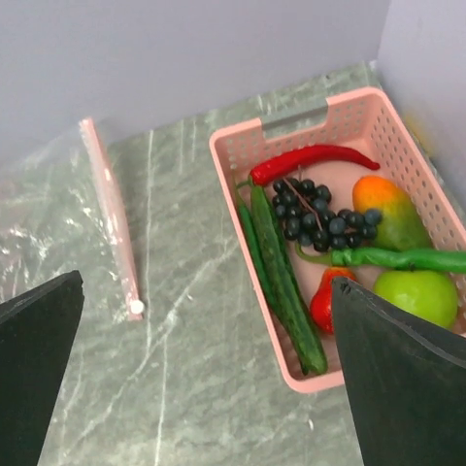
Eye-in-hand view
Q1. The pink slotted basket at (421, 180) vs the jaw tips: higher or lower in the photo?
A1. higher

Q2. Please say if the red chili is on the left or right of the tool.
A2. right

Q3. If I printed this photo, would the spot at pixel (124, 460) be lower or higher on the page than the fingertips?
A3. lower

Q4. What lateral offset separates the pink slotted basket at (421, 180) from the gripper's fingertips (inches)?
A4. right: 8.6 inches

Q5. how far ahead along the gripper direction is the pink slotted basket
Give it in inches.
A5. 9.7 inches

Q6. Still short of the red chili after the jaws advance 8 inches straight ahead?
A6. yes

